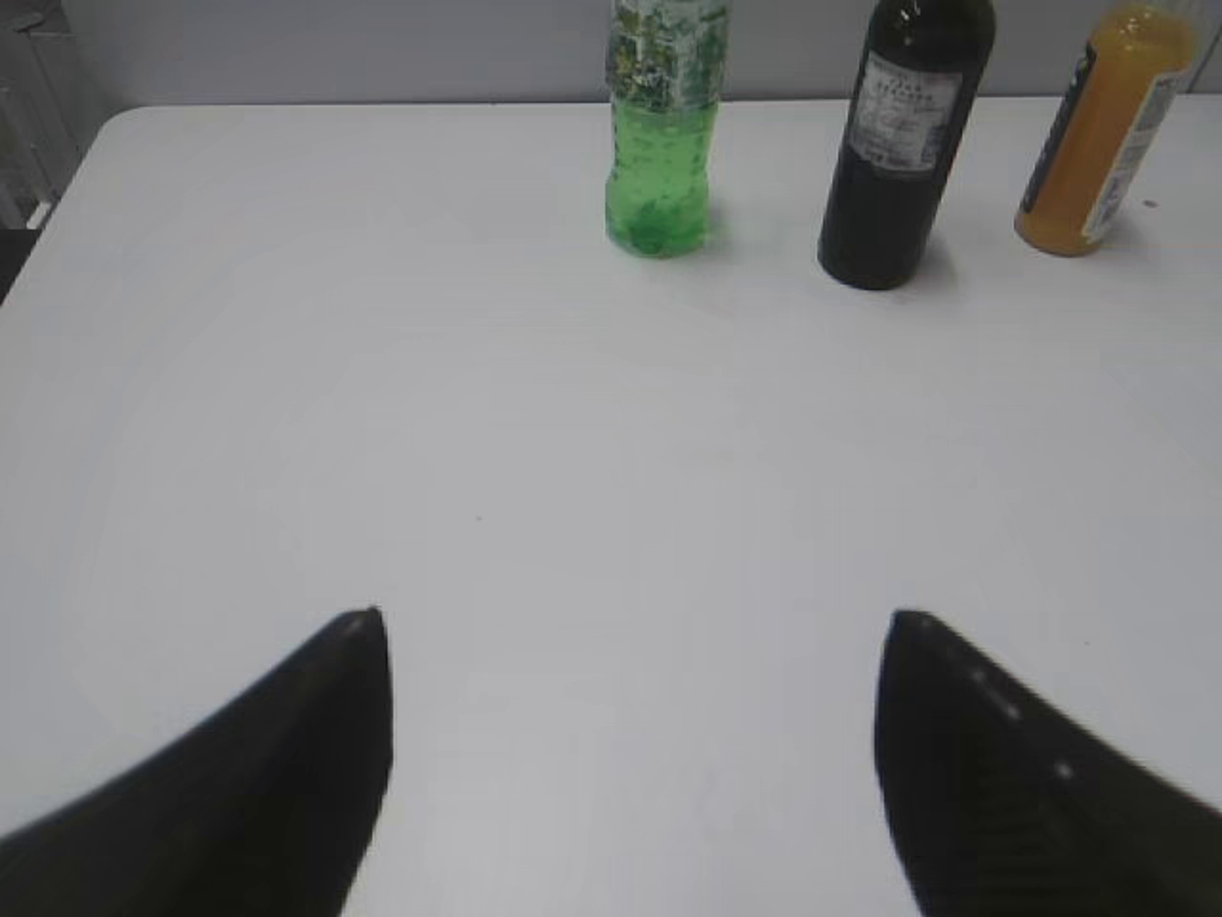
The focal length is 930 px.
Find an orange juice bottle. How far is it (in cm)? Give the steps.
Pixel: (1100, 136)
Edge pixels: (1062, 100), (1150, 145)
Span in pixels = √((1150 - 1062)² + (145 - 100)²) = 99 px
Actual span ≈ 5.0 cm
Depth = focal length · actual span / span in pixels = 930 · 5.0 / 99 = 47.0 cm
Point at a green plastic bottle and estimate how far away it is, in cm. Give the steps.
Pixel: (665, 136)
Edge pixels: (612, 123), (713, 131)
Span in pixels = √((713 - 612)² + (131 - 123)²) = 101 px
Actual span ≈ 5.3 cm
Depth = focal length · actual span / span in pixels = 930 · 5.3 / 101 = 48.8 cm
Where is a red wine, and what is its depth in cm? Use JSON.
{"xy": [907, 144], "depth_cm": 44.6}
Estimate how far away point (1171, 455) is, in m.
0.428
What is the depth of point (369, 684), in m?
0.109
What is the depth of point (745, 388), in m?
0.451
